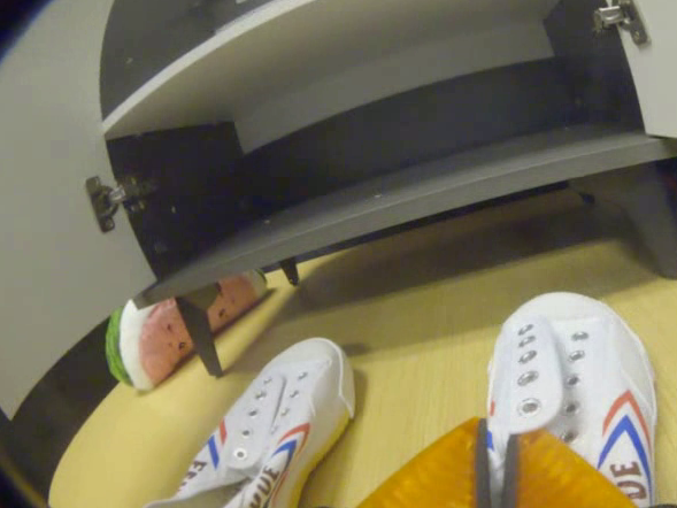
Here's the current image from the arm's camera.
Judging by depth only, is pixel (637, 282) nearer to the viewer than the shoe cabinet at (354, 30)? Yep.
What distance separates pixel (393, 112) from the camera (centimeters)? 46.4 centimeters.
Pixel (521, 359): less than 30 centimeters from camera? Yep.
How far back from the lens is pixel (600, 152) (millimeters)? 164 millimeters.
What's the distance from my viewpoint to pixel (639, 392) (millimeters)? 100 millimeters.
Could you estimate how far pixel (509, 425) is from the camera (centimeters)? 10.5 centimeters.
